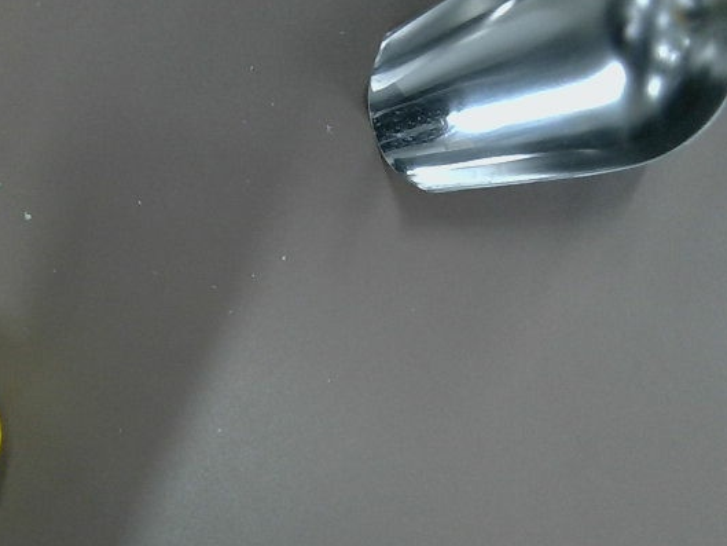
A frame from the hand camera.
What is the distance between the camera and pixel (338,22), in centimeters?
28.4 centimeters.

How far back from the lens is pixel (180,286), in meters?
0.292 meters.

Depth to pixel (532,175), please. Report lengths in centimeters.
27.1 centimeters.

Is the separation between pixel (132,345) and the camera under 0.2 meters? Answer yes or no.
No.

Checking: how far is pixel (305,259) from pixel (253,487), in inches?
4.4 inches.

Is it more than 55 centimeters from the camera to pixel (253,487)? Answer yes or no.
No.

